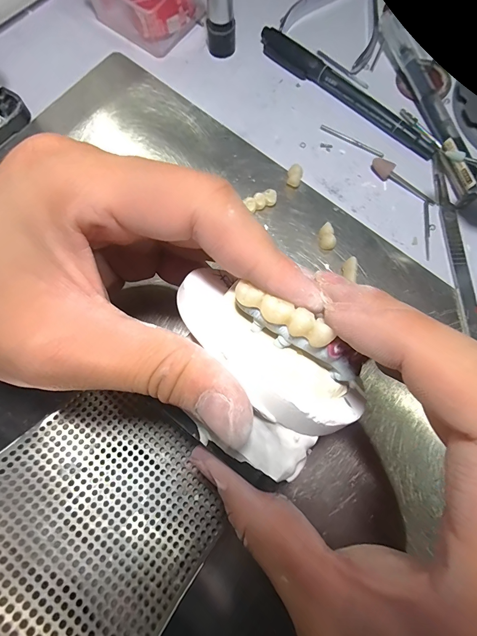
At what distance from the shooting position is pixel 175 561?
0.140 m

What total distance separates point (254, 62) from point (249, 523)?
0.273m

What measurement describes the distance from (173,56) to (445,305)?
243mm

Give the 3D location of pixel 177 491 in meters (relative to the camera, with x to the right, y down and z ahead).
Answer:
(-0.029, 0.082, 0.153)

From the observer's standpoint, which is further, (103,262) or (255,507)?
(103,262)

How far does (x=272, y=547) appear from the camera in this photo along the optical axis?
0.100 meters

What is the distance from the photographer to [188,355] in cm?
9.3

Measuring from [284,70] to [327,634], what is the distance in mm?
291

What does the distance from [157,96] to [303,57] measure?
100mm

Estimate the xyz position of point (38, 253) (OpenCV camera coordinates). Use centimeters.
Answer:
(-5.6, -1.8, 9.2)

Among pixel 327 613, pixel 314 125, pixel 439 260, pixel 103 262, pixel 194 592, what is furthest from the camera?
pixel 194 592

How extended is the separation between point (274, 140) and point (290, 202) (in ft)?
0.147

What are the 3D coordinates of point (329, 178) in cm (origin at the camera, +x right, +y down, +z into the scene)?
(5.7, -8.8, 20.4)

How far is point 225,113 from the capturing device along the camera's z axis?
215mm

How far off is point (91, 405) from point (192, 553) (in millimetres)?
82

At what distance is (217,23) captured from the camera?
0.675ft

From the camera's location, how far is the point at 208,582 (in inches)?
11.66

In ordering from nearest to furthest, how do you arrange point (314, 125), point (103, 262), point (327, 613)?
1. point (327, 613)
2. point (103, 262)
3. point (314, 125)

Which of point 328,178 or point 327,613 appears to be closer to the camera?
point 327,613

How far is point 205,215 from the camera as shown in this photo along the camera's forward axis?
0.287 feet

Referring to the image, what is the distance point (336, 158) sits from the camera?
209mm

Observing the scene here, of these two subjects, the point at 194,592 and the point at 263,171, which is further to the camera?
the point at 194,592

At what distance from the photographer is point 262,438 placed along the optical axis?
104mm
